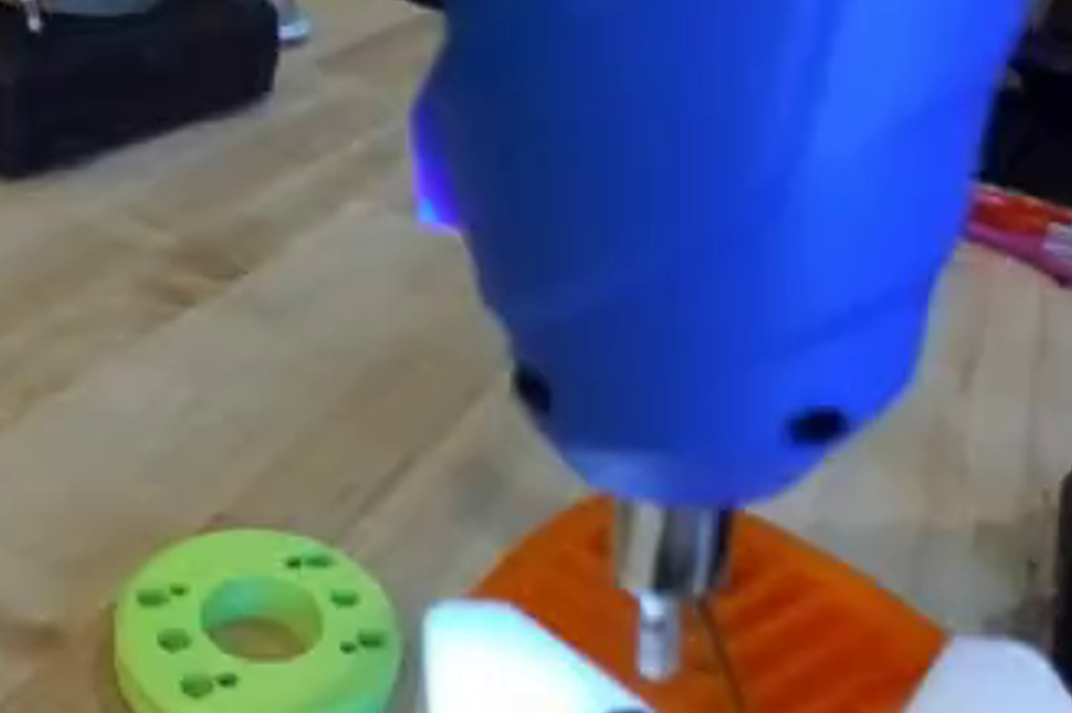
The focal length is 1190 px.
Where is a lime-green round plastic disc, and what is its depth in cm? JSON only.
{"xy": [243, 711], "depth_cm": 34.0}
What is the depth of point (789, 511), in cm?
49.9
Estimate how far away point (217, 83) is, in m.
0.724
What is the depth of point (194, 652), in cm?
35.4
